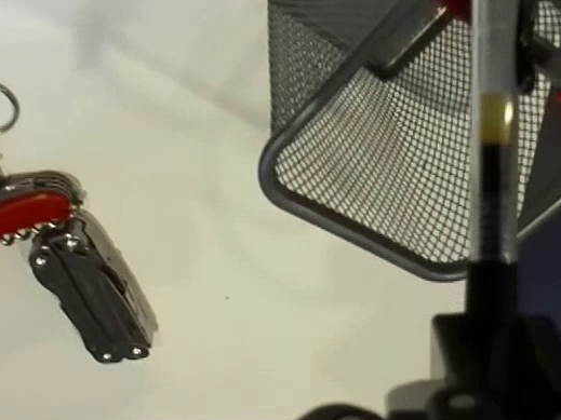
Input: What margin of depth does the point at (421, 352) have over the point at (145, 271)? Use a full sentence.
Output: From the camera, the point at (421, 352) is more distant than the point at (145, 271) by 8.8 cm.
